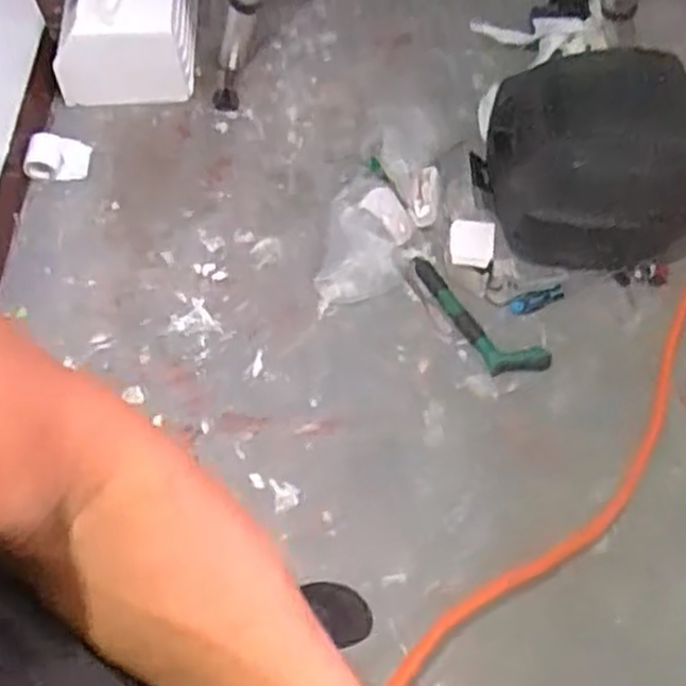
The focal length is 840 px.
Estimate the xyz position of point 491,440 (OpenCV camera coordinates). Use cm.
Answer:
(26.9, 17.6, 153.5)

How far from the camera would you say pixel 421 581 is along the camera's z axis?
1432 millimetres

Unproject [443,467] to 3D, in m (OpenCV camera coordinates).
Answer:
(0.180, 0.224, 1.521)

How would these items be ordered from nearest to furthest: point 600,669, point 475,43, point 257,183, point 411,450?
1. point 600,669
2. point 411,450
3. point 257,183
4. point 475,43

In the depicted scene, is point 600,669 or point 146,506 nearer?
point 146,506

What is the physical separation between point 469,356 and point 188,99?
822 mm

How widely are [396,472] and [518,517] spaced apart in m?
0.226

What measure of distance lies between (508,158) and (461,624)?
901 mm

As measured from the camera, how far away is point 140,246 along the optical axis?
170.3 centimetres

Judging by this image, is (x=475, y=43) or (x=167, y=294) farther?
(x=475, y=43)

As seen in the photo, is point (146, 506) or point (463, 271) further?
point (463, 271)

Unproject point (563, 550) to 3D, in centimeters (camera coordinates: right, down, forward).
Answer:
(36.1, 34.0, 138.8)

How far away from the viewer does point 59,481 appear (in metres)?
0.325

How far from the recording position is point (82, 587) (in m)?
0.362

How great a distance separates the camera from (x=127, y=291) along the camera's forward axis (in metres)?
1.657

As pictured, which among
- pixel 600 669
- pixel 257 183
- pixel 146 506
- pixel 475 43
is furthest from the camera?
pixel 475 43

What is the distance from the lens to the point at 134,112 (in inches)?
71.22

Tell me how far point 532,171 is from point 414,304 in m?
0.355

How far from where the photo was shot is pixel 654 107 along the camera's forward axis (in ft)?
5.223

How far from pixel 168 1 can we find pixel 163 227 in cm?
44.6

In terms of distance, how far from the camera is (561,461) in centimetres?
151.5

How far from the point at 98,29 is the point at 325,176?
1.797ft

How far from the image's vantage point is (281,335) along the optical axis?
1609mm
